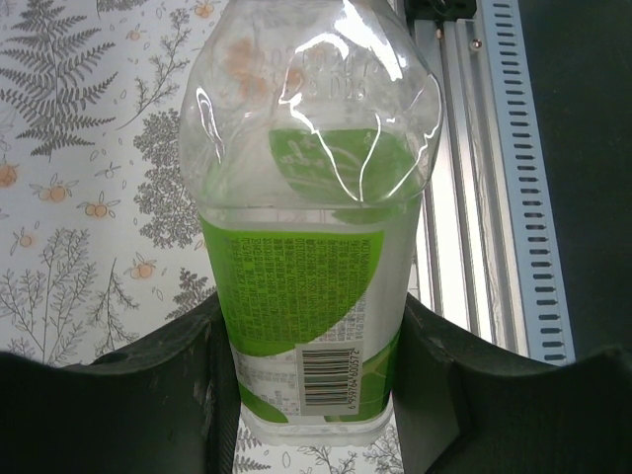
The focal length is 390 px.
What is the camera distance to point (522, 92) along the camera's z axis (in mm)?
369

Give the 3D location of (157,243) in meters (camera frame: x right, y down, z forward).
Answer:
(-0.122, 0.004, 0.305)

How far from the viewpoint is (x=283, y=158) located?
7.3 cm

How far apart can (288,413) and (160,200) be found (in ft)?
0.804

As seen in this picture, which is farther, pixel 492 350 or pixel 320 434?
pixel 320 434

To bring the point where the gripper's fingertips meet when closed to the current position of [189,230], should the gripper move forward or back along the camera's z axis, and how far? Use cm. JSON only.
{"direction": "forward", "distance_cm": 16.0}

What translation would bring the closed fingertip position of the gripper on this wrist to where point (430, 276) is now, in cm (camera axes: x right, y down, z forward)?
(9.6, 1.3, 17.1)

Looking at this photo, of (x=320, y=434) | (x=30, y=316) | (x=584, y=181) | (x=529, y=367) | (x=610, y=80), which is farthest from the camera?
(x=610, y=80)

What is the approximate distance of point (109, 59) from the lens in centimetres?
33.5

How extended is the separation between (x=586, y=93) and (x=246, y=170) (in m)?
0.433

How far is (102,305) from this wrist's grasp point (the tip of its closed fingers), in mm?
216

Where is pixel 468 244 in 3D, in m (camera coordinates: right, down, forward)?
(0.134, 0.006, 0.330)

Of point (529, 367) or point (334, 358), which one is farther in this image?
point (334, 358)

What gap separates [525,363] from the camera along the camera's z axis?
0.069 metres

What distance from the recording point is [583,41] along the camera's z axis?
39.0 centimetres

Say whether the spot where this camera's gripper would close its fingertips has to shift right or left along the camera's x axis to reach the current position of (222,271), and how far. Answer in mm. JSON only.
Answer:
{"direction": "left", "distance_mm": 22}

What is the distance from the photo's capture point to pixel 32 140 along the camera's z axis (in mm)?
313

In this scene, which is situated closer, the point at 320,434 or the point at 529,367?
the point at 529,367

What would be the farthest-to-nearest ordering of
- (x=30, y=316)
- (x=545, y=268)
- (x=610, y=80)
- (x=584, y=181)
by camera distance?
(x=610, y=80), (x=584, y=181), (x=545, y=268), (x=30, y=316)

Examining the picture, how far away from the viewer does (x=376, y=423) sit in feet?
0.388

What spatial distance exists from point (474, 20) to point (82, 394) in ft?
1.484

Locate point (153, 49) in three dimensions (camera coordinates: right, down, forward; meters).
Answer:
(-0.141, -0.167, 0.341)

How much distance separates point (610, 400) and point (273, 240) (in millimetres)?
58

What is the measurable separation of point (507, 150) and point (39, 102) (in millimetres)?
411

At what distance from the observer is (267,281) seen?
8.5cm

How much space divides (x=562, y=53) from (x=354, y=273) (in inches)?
17.02

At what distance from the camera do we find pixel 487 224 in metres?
0.335
